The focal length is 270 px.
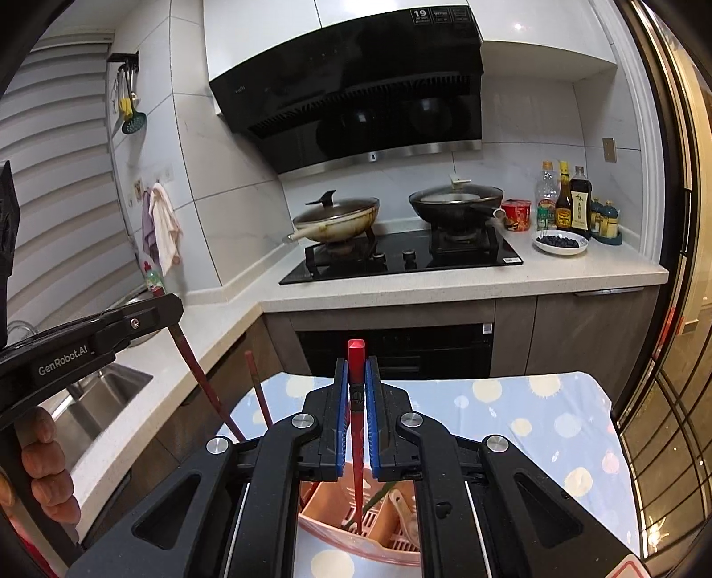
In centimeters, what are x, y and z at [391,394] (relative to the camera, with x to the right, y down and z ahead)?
(1.3, 3.9, 9.8)

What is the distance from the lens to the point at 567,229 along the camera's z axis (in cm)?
79.7

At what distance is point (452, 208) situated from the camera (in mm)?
755

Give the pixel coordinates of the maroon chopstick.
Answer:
(200,378)

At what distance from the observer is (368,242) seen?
105.8cm

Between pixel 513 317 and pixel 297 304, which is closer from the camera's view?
pixel 513 317

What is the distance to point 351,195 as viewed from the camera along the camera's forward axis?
1.197m

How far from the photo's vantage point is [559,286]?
563mm

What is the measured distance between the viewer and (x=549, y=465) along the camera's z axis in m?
0.248

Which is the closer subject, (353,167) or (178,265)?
(178,265)

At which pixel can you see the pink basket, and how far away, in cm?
(321, 516), 20.8 cm

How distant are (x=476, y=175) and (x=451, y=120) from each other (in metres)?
0.275

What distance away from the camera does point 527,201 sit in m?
0.906

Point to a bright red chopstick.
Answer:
[356,445]

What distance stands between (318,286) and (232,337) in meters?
0.292

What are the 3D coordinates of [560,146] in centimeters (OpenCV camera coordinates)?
(88.8, -63.3, 83.7)

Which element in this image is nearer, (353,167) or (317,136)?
(317,136)

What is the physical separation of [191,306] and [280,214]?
585mm

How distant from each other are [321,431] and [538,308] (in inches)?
28.72

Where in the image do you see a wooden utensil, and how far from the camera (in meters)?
(403, 512), 0.199 meters

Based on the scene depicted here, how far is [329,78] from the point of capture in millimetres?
684
